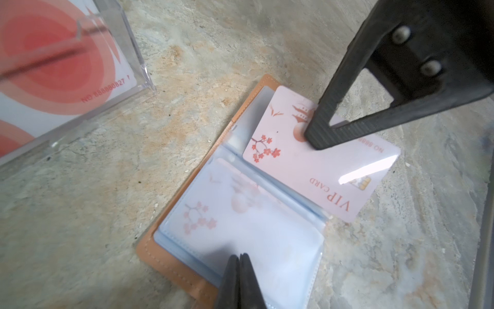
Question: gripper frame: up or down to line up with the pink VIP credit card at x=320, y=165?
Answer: up

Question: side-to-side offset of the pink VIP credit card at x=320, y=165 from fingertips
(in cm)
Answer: right: 5.3 centimetres

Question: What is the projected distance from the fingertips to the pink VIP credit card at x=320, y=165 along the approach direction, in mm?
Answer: approximately 37 millimetres

